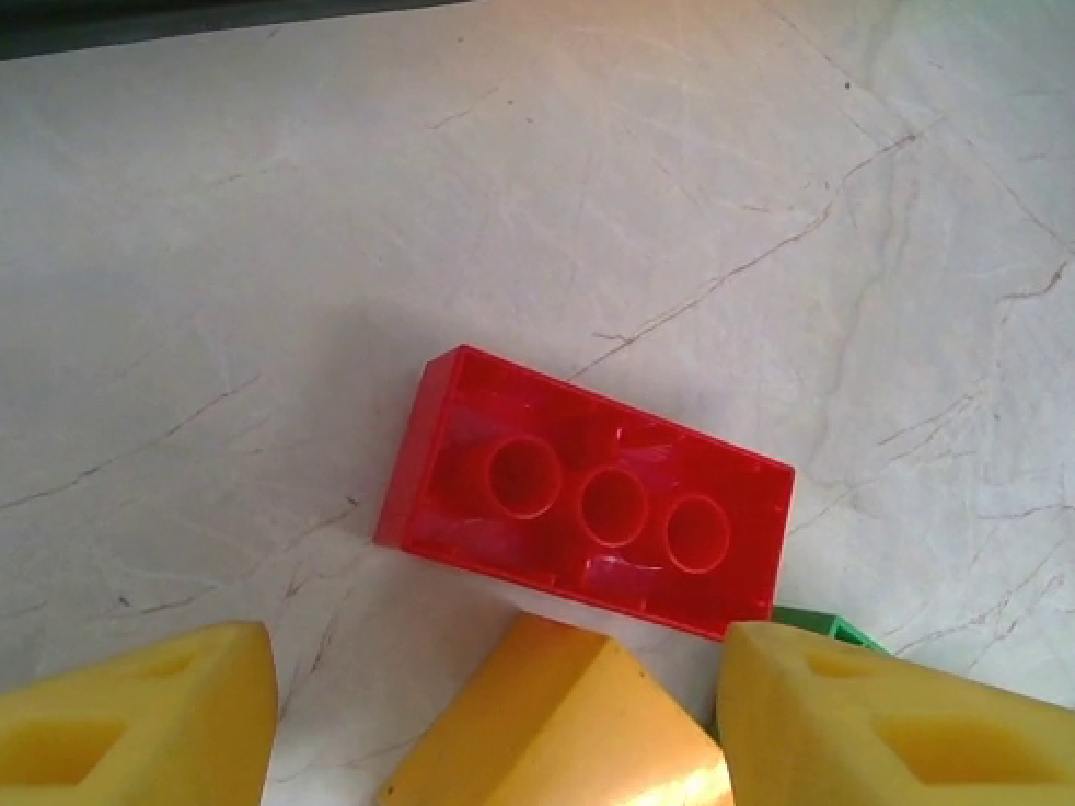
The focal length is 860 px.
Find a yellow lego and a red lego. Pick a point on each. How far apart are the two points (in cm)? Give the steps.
Yellow lego: pixel (559, 747), depth ≈ 11.6 cm
Red lego: pixel (585, 522), depth ≈ 13.3 cm
Gap across the image ≈ 2.8 cm
Depth gap = 13.3 - 11.6 = 1.7 cm
Straight-line distance = √(gap across the image² + depth gap²) = √(2.8² + 1.7²) = 3.3 cm
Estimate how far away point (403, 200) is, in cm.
15.5
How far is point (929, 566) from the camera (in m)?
0.184
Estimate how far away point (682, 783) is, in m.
0.121
